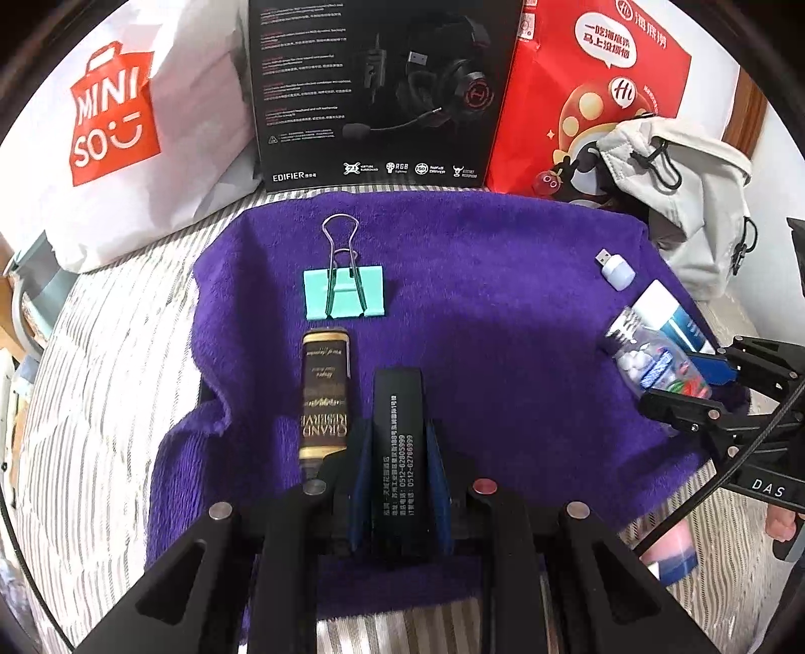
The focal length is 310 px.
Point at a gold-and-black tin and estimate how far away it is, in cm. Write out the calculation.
Position in the image: (323, 397)
Opposite edges: (301, 404), (348, 405)
Size in pixels = √((348 − 301)² + (405 − 404)²) = 47 px
Real size ≈ 2.0 cm
Depth = focal length × real size / size in pixels = 310 × 2.0 / 47 = 13.2 cm
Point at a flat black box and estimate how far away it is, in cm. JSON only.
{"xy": [398, 433], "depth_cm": 11.4}
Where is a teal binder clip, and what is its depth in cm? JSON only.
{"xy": [344, 291], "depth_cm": 15.6}
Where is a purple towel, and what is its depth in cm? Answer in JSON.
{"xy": [504, 312], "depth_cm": 17.3}
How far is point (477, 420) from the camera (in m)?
0.136
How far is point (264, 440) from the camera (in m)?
0.118
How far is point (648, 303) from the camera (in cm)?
15.9
